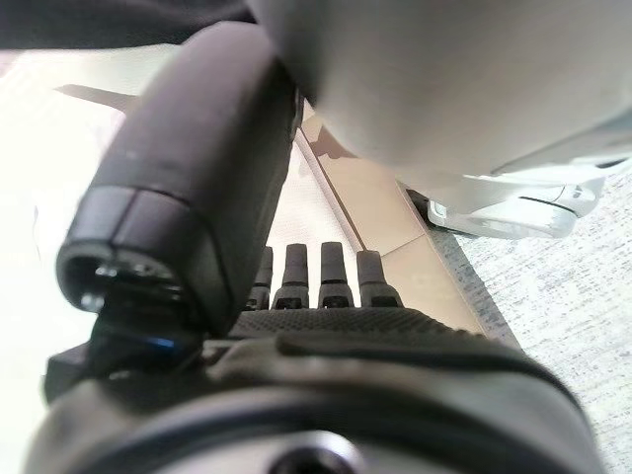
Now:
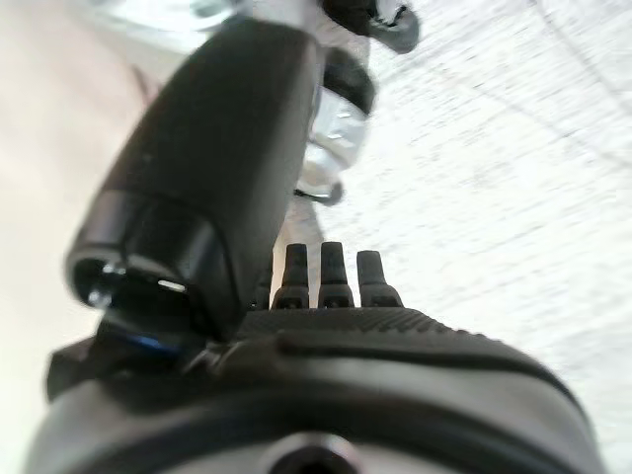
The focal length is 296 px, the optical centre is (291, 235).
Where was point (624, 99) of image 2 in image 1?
out of view
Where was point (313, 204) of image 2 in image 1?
[453, 238]
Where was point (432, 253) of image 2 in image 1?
[622, 278]
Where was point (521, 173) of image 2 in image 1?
out of view
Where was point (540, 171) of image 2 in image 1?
out of view
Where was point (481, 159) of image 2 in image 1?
out of view
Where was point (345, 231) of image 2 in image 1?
[499, 263]
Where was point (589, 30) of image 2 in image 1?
out of view
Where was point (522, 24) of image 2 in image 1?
out of view
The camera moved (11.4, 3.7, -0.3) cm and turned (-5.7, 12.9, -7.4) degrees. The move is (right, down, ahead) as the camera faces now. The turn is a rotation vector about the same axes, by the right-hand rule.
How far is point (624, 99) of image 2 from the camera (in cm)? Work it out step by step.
Same point in image 1: out of view, so can't triangulate
Depth by eye ~ 44.8 cm
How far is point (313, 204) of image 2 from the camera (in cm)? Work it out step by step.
Same point in image 1: (453, 238)
Lens distortion: small
With the camera's turn undone = (453, 238) rotated by (5.7, -12.9, 7.4) degrees = (375, 224)
Disparity in x = 375 - 313 = 62 px
Pixels from centre = 375 - 291 = 84 px
Depth = (focal length * move right - pixels from centre * move ahead) / disparity = (296 * 11.4 - 84 * (-0.3)) / 62 = (3374.4 - (-25.2)) / 62 = 3399.6 / 62 = 54.8 cm
